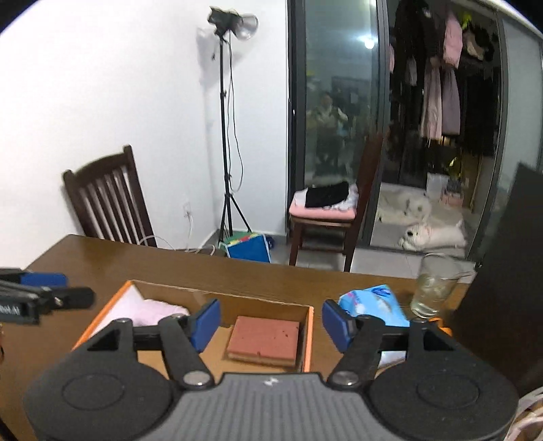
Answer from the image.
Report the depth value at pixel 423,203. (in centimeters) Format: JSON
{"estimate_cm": 242.5}

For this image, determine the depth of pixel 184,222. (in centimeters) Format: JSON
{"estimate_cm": 158.9}

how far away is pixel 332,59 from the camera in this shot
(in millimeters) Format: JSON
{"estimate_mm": 1344}

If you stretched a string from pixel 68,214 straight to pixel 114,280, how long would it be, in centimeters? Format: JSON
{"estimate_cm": 48.6}

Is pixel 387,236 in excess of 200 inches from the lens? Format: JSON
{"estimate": false}

